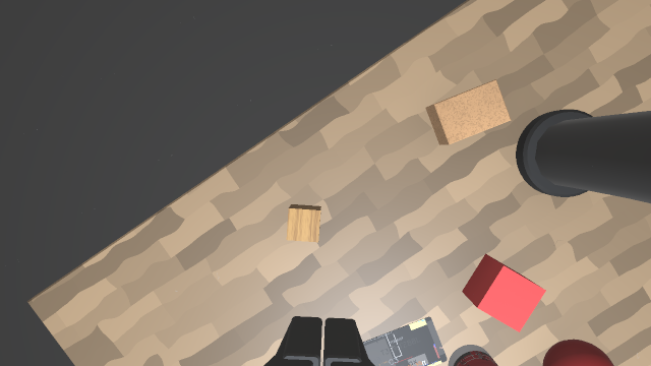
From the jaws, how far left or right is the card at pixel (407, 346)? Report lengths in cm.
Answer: Right 8.7 centimeters
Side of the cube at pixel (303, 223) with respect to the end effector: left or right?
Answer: Left
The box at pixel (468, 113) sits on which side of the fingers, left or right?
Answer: Right
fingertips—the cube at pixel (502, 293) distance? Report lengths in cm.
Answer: 34.0 centimeters
